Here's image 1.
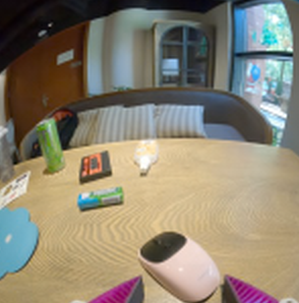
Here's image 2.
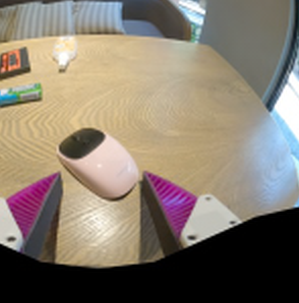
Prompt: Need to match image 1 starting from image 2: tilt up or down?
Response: up

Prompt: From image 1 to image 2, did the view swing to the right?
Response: yes

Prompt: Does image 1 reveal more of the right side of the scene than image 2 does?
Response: no

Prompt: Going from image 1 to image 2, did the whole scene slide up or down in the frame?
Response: up

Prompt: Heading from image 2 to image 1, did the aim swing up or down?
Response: up

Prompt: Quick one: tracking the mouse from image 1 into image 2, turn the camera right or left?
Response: left

